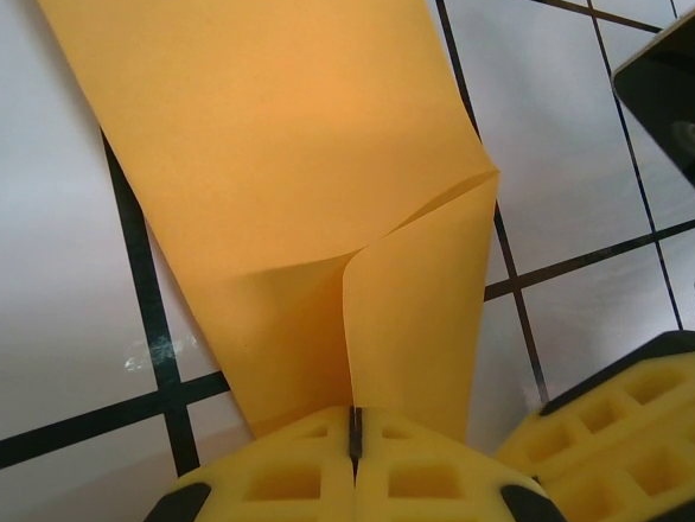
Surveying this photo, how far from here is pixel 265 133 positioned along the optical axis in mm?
101

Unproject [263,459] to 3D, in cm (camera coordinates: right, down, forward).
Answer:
(-1.3, 3.0, 7.1)

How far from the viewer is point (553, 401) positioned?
10.9 cm

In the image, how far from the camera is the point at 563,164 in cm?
16.6

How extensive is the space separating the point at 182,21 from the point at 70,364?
0.069 meters

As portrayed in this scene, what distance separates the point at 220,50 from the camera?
9.8cm

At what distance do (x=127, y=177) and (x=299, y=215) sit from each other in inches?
1.34

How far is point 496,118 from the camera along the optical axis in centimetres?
14.8

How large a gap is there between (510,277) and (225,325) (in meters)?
0.087

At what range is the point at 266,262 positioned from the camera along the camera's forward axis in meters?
0.094

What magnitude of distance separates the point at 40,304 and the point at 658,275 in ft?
0.698

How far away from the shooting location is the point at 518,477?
65mm

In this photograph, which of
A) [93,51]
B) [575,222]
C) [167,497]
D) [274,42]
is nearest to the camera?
[167,497]

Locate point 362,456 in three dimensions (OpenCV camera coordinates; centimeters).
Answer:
(0.2, 3.0, 7.1)

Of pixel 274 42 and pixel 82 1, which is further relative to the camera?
pixel 274 42

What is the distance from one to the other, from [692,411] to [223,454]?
8.2cm

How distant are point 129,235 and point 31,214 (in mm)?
15

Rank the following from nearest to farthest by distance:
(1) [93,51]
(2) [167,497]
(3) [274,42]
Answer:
(2) [167,497] → (1) [93,51] → (3) [274,42]

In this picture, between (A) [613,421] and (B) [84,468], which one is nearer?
(B) [84,468]

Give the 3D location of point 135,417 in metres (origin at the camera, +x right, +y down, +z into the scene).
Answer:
(-0.035, 0.026, 0.078)

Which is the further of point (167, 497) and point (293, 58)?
point (293, 58)

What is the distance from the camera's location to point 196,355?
0.278 ft

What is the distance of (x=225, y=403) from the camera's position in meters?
0.086
